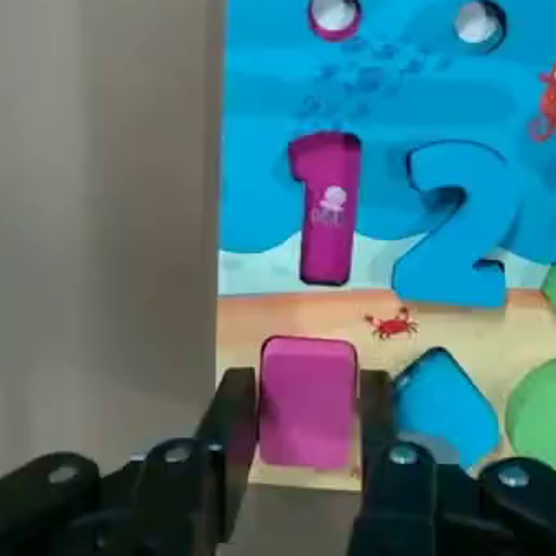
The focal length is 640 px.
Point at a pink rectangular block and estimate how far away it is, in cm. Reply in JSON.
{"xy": [308, 402], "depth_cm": 15.4}
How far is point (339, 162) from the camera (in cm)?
16.1
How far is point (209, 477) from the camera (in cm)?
11.1
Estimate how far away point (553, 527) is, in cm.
8.9
